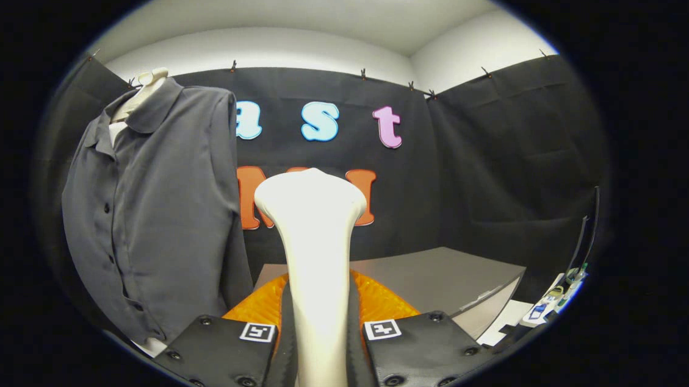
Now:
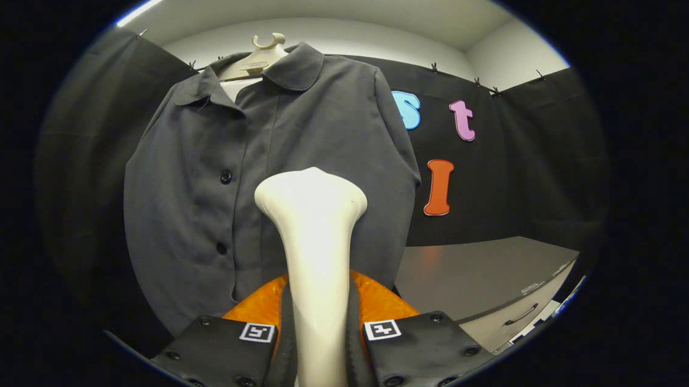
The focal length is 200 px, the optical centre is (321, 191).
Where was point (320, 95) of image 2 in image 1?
[163, 135]
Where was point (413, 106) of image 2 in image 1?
[331, 117]
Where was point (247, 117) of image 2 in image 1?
[115, 160]
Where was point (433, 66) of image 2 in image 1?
[362, 73]
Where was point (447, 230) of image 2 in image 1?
[371, 241]
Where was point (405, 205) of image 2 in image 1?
[214, 232]
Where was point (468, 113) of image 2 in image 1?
[395, 118]
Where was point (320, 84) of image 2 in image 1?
[165, 124]
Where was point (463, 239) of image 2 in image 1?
[392, 247]
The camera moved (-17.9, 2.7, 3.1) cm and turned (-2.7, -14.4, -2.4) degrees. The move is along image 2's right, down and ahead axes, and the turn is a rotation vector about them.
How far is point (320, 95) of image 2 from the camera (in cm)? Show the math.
Same point in image 1: (163, 135)
Lens distortion: too large to triangulate
Depth ≈ 23.9 cm
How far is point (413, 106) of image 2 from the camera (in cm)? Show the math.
Same point in image 1: (331, 117)
Lens distortion: too large to triangulate
Depth ≈ 92.7 cm
